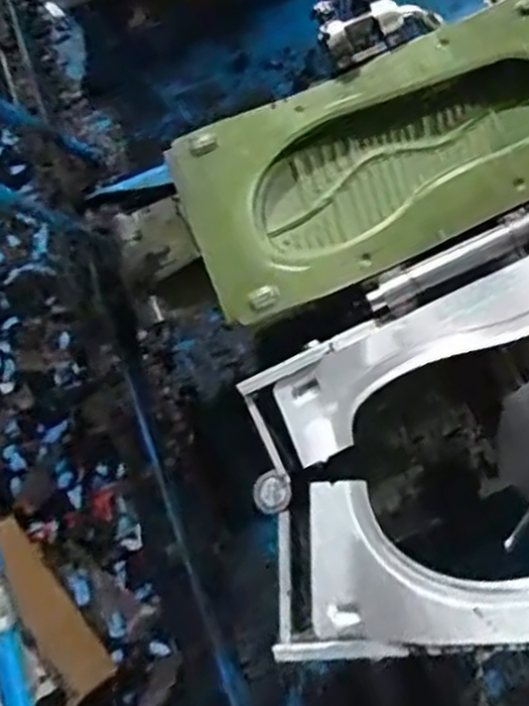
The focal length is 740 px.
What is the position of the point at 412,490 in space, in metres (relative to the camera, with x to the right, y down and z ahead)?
(0.141, 0.120, 0.726)

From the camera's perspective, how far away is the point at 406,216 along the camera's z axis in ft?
1.93

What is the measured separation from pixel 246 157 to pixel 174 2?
1.015 ft

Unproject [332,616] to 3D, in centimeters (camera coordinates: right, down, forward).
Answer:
(5.6, 18.1, 60.6)

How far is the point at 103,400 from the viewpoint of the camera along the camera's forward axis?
5.451ft

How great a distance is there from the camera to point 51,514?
1.61 m

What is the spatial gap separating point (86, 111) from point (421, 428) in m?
0.51

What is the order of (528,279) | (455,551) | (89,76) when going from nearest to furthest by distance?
1. (528,279)
2. (455,551)
3. (89,76)

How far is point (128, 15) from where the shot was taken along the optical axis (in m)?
0.82

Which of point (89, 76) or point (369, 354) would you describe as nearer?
point (369, 354)

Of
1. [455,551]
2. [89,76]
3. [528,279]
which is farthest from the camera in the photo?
[89,76]

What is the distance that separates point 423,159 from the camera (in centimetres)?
61.1

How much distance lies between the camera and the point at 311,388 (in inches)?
23.80

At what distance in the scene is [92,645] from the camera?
5.095ft

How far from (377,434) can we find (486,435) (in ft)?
0.34

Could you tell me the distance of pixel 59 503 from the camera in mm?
1619

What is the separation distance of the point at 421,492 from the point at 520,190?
0.30 metres

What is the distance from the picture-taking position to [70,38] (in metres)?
0.85

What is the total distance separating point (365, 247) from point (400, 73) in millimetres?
155

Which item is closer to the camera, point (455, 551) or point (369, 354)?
point (369, 354)

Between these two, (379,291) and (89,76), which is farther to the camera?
(89,76)

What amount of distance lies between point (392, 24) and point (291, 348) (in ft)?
1.15

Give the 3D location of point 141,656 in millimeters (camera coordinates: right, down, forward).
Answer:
(-192, 499, 1557)
